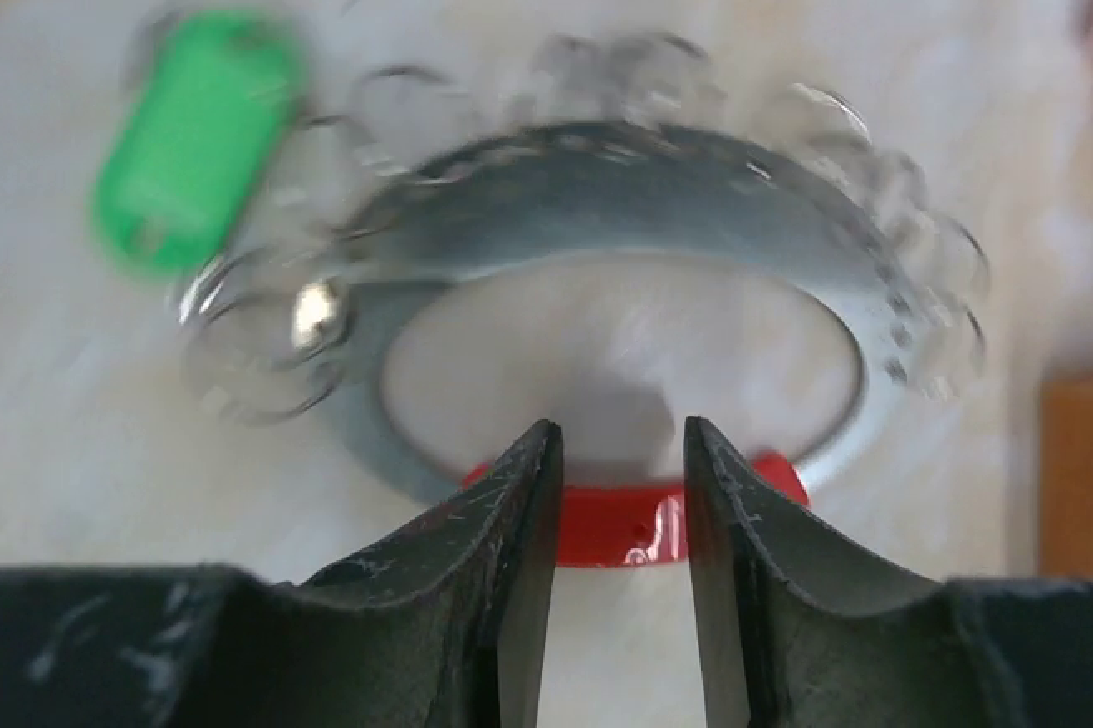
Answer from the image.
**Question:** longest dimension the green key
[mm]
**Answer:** 50

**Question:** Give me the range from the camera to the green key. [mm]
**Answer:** 123

